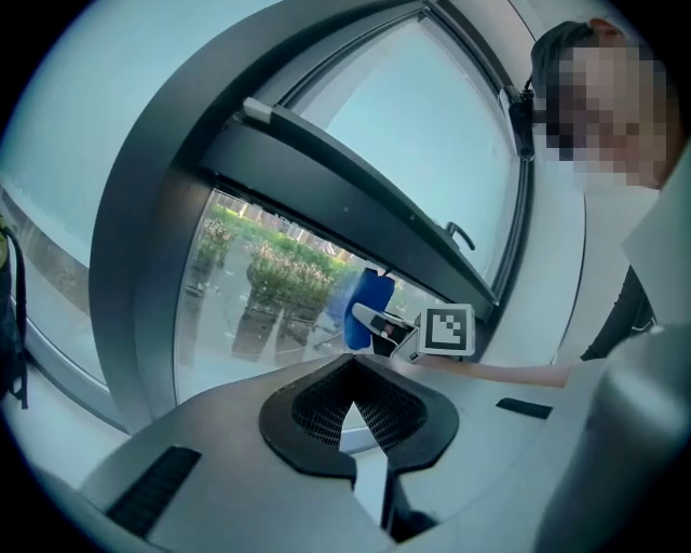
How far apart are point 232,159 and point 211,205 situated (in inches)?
3.89

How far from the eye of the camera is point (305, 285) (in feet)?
1.038

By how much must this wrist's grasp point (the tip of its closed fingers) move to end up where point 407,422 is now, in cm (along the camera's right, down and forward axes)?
(2.0, 1.6, -5.2)

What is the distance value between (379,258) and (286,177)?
191mm

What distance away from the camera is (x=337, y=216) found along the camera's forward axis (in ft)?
0.705

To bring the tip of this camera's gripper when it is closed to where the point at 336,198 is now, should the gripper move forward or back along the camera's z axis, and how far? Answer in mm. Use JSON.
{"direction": "forward", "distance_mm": 96}

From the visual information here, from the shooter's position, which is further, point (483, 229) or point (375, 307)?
point (483, 229)

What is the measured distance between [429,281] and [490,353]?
1.691 ft

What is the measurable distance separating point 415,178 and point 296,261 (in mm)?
298

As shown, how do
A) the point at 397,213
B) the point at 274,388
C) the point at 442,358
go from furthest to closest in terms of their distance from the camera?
the point at 397,213
the point at 442,358
the point at 274,388

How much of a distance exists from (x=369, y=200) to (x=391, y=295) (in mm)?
170

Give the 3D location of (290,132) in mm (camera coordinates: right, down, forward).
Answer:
(-67, -168, 149)

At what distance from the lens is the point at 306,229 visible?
0.281 metres

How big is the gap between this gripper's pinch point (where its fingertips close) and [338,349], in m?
0.319

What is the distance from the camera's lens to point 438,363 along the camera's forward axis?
18.8 centimetres

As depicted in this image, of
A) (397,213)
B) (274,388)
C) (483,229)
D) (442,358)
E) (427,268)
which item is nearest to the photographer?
(274,388)

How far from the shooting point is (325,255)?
12.37 inches

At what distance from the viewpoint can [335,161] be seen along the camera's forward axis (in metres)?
0.183

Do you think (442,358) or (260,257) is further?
(260,257)

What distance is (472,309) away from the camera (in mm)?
178

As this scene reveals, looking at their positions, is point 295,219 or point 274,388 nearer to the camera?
point 274,388

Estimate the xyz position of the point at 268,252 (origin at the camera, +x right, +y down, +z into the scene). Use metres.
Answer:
(-0.141, -0.040, 0.267)

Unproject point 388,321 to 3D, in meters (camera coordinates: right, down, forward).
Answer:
(0.060, 0.071, 0.241)

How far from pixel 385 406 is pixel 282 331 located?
0.303 metres

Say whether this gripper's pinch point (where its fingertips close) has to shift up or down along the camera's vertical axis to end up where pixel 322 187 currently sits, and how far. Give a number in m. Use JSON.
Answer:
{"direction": "up", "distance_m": 0.166}

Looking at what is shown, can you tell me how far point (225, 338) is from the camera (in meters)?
0.271

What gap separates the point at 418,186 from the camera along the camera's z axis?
0.310 m
